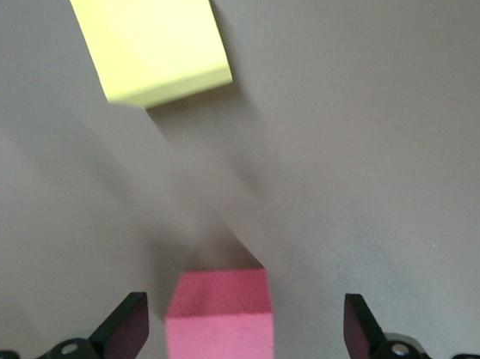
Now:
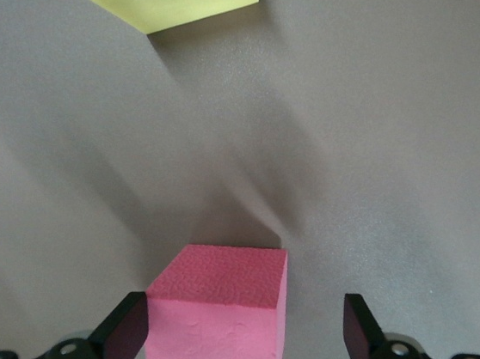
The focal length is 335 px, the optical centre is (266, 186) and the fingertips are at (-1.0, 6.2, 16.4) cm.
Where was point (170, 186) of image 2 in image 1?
[167, 226]
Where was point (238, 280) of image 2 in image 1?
[237, 296]
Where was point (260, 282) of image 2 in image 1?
[253, 295]
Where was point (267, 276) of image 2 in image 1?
[258, 290]
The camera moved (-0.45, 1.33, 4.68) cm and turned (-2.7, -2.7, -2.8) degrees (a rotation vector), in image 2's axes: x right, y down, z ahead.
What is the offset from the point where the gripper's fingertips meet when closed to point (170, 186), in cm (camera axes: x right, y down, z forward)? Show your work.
In image 1: (167, 226)
Lens distortion: small
With the camera's turn undone = (167, 226) rotated by (2.7, 2.7, 2.8) degrees = (183, 205)
Shift in y = 205 - 186 = 19 px
Pixels from centre = 205 - 186 = 19 px
Depth = (focal length × move down - pixels from centre × move ahead) / shift = (335 × 1.33 - 19 × 4.68) / 19 = (445.55 - 88.92) / 19 = 356.63 / 19 = 18.8 cm
Right of the camera = (x - centre x) × depth / focal length = (170 - 266) × 18.8 / 335 = -5.4 cm
Down from the camera = (y - centre y) × depth / focal length = (186 - 186) × 18.8 / 335 = 0.0 cm
From the fingertips = (right, down, depth) - fingertips = (-5.4, 0.0, 18.8) - (-1.0, 6.2, 16.4) = (-4.4, -6.2, 2.4) cm
Would the fingertips close on that exact spot? no
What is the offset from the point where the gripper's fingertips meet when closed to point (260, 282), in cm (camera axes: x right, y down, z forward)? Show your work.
In image 1: (253, 295)
Lens distortion: small
With the camera's turn undone = (253, 295) rotated by (2.7, 2.7, 2.8) degrees = (264, 277)
Shift in y = 277 - 282 = -5 px, too small to triangulate
Estimated depth ≈ 16.0 cm
Right of the camera = (x - centre x) × depth / focal length = (260 - 266) × 16.0 / 335 = -0.3 cm
Down from the camera = (y - centre y) × depth / focal length = (282 - 186) × 16.0 / 335 = 4.6 cm
From the fingertips = (right, down, depth) - fingertips = (-0.3, 4.6, 16.0) - (-1.0, 6.2, 16.4) = (0.7, -1.6, -0.4) cm
Would the fingertips close on that exact spot? maybe
